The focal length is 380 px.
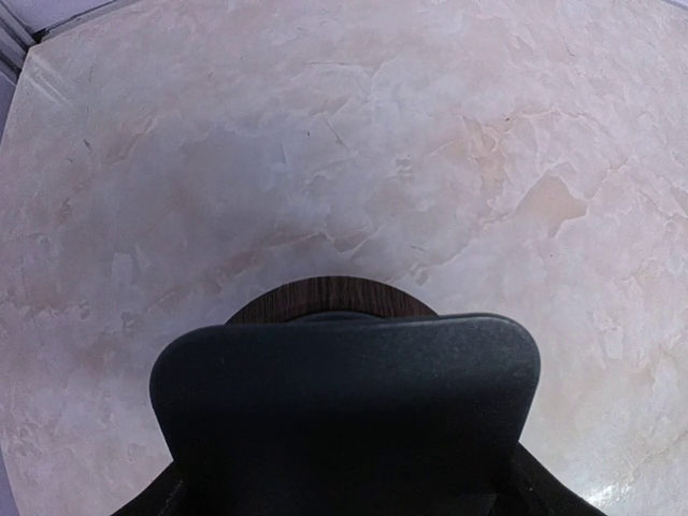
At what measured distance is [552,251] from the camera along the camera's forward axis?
165 millimetres

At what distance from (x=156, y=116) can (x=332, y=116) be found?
0.096 meters

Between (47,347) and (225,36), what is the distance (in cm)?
20.1

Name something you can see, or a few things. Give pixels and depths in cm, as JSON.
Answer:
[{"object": "dark cradle plate", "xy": [344, 410], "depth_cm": 5.9}]

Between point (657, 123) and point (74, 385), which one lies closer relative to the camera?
point (74, 385)

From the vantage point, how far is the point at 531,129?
17.7 centimetres

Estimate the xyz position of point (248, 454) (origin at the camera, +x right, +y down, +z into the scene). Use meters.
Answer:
(-0.017, 0.035, 0.061)

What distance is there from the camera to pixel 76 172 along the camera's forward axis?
0.568ft

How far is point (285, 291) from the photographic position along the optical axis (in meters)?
0.111

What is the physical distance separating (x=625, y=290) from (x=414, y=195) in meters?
0.124

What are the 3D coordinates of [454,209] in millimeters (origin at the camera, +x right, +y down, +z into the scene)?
(50, -23, 169)

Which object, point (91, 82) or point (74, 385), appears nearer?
point (74, 385)

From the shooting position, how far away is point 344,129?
0.176 m

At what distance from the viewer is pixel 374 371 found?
2.26 inches

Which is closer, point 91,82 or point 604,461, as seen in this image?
point 604,461

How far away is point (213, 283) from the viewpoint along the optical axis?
0.162 m

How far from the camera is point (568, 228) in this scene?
167 mm

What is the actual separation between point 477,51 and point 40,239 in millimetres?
271
